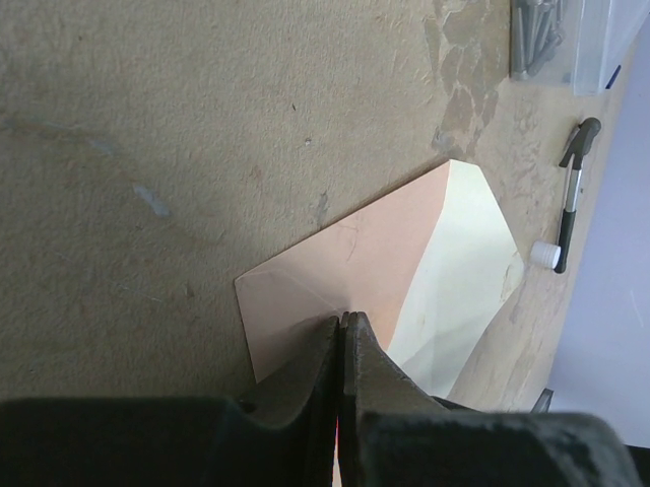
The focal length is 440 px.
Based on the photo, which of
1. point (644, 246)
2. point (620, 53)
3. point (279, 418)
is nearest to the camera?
point (279, 418)

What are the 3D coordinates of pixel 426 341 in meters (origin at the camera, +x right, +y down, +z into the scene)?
(0.051, 0.049, 0.214)

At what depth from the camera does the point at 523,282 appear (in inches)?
14.44

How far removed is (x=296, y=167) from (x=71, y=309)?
0.201ft

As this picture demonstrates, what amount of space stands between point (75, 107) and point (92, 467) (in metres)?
0.064

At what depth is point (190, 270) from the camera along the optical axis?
0.335 ft

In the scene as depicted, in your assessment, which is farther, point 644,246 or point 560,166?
point 644,246

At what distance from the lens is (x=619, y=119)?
1.972ft

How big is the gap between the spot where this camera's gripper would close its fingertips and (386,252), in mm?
31

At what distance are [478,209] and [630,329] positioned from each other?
589 mm

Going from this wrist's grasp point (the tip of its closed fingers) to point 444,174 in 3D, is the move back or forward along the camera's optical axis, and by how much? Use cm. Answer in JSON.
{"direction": "forward", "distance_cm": 3.6}

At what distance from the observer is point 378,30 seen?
0.131 metres

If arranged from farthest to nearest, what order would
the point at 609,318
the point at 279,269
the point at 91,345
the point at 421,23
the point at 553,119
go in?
the point at 609,318 > the point at 553,119 > the point at 421,23 > the point at 279,269 > the point at 91,345

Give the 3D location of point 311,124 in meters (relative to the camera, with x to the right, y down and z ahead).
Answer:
(-0.003, -0.032, 0.119)

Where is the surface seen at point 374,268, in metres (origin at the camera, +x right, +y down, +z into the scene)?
(0.019, 0.009, 0.160)

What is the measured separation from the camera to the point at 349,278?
0.491 feet

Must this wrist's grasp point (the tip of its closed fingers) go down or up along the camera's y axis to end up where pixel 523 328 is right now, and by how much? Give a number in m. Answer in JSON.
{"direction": "down", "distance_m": 0.061}

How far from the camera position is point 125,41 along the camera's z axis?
0.080 meters

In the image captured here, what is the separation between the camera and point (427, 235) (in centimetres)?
18.5

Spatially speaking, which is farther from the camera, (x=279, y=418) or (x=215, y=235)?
(x=215, y=235)

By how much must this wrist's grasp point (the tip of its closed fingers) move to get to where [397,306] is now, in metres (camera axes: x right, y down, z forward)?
(0.023, 0.001, 0.033)

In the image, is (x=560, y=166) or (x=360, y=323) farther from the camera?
(x=560, y=166)

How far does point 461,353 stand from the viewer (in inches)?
10.39

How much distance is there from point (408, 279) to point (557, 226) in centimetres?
31.6

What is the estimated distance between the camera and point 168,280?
98mm

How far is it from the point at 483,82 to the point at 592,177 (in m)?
0.433
